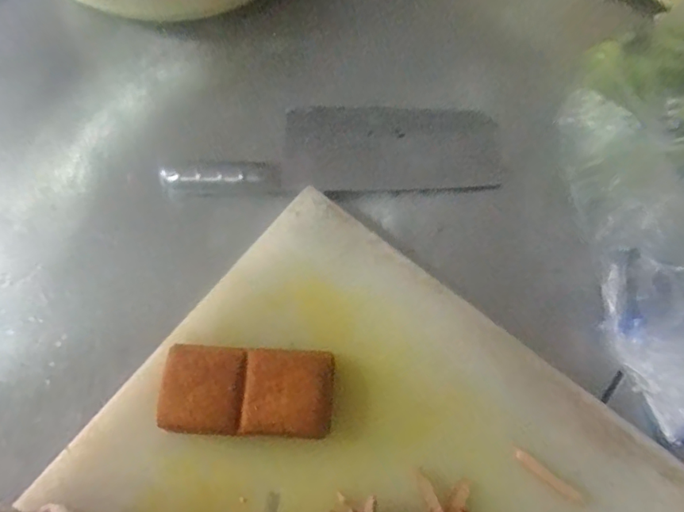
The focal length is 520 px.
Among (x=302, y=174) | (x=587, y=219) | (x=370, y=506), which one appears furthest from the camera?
(x=302, y=174)

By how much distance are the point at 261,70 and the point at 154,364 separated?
0.315 metres

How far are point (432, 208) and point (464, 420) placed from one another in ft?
0.629

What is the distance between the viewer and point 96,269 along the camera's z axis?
469 millimetres

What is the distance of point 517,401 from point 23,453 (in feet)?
1.282

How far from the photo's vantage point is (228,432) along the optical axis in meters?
0.381

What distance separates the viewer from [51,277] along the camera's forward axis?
18.27 inches

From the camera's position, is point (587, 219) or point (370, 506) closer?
point (370, 506)

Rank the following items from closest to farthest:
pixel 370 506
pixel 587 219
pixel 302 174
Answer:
pixel 370 506 < pixel 587 219 < pixel 302 174

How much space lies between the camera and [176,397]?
1.263 feet

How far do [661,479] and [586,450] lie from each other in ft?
0.189

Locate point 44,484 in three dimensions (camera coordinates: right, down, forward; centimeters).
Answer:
(-22.2, 17.0, 38.6)

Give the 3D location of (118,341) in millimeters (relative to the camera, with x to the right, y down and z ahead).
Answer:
(-194, 75, 450)

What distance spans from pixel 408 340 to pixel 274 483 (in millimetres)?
150

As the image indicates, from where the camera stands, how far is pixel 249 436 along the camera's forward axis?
0.399 m

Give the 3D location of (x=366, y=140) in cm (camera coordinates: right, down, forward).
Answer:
(2.4, -11.2, 50.2)

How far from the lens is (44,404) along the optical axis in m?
0.425

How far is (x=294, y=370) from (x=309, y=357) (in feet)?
0.051

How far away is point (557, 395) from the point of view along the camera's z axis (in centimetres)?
40.3

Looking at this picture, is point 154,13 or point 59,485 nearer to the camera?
point 59,485

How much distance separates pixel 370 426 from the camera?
40.4 centimetres

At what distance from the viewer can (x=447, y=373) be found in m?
0.416

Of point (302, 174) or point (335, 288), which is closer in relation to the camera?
point (335, 288)
